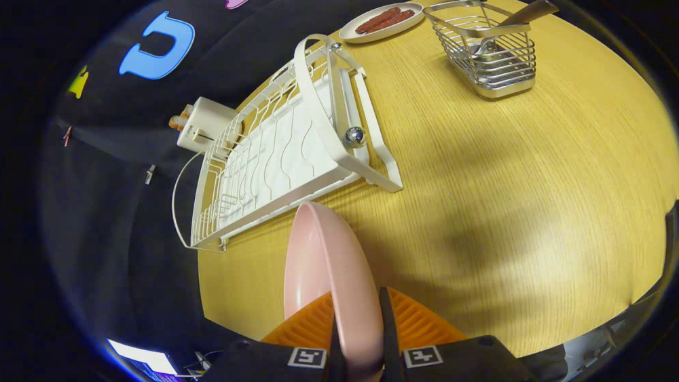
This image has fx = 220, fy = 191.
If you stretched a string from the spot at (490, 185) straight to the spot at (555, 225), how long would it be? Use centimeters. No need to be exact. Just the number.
7
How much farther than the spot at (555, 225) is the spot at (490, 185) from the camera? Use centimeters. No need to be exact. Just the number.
5
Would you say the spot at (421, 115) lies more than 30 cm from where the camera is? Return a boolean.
false
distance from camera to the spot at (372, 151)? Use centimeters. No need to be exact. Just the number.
23
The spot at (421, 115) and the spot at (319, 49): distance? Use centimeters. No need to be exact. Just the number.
19
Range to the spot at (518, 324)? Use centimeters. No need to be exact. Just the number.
9
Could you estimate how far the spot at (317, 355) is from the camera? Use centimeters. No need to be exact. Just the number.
6
